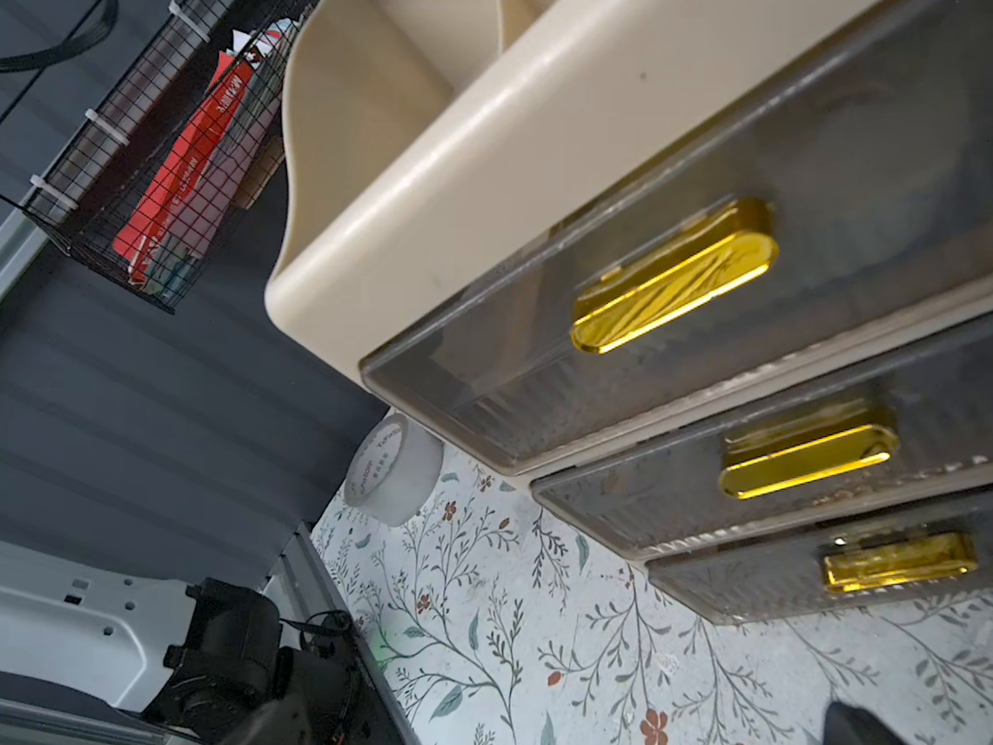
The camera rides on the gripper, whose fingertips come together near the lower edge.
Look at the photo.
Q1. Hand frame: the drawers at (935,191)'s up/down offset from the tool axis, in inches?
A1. 2.8 inches up.

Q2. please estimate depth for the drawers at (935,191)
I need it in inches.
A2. Approximately 4.4 inches.

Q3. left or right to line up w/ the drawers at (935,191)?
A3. Right.

